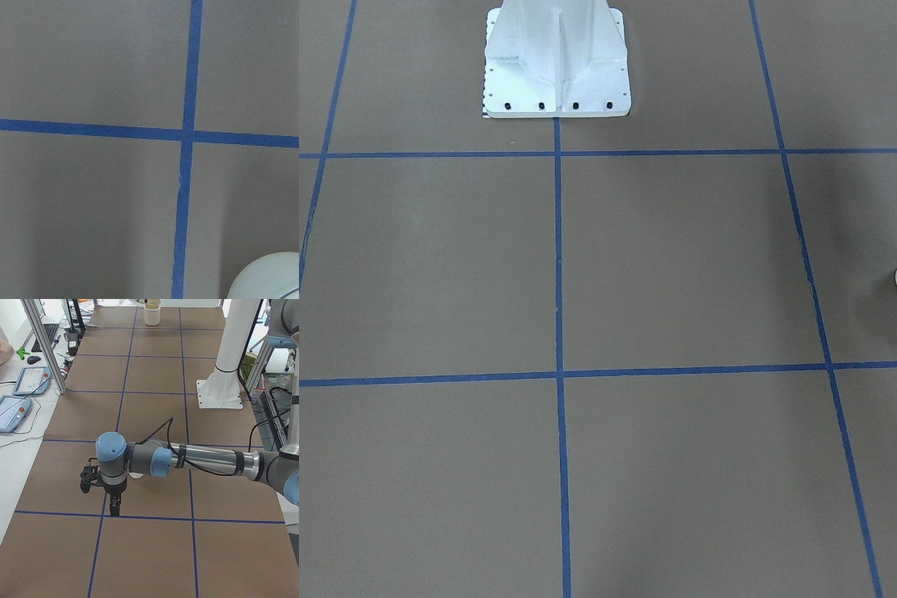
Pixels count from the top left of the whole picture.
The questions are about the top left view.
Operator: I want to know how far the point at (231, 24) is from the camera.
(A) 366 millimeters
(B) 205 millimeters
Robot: A
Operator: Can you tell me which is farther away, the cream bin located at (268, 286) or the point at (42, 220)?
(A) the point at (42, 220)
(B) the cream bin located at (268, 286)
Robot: A
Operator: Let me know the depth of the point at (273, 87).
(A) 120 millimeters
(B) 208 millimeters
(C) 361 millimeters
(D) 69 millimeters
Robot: C
